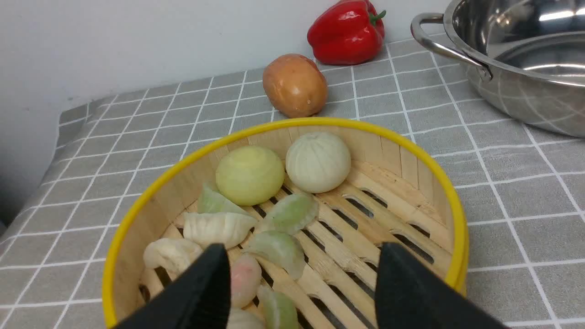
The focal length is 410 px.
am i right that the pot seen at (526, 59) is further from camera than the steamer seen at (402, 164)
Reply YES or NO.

YES

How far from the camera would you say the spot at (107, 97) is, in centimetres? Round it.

58 centimetres

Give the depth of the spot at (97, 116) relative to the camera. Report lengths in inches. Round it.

21 inches

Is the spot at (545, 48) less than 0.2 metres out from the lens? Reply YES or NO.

NO

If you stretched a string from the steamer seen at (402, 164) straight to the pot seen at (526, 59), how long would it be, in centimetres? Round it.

22 centimetres

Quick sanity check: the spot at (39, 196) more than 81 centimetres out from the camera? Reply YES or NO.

NO

